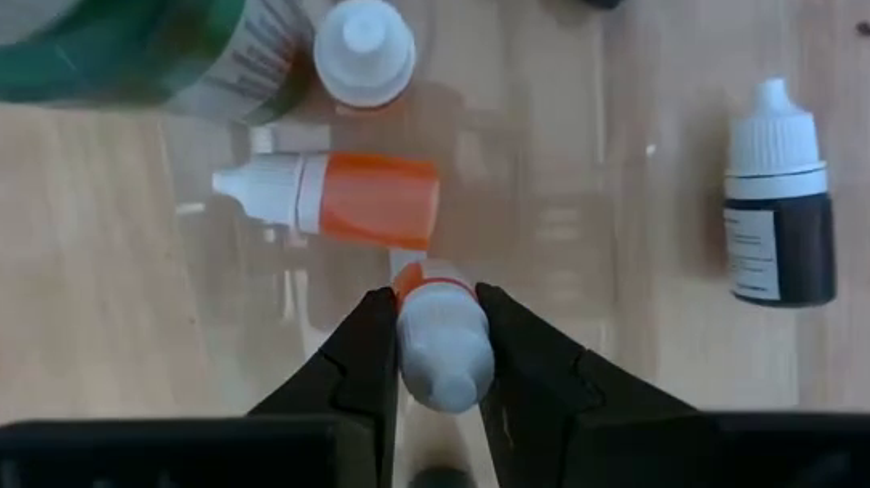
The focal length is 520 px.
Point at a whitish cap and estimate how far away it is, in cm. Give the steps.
Location: (440, 344)
Edge pixels: (402, 347), (490, 347)
Span in pixels = 490 - 402 = 88 px
Real span ≈ 1.3 cm
Depth = focal length * real span / span in pixels = 520 * 1.3 / 88 = 7.7 cm
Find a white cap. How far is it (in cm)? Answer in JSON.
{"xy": [276, 190], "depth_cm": 11.3}
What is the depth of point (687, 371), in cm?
12.9
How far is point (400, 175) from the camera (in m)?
0.112
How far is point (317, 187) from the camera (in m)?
0.112
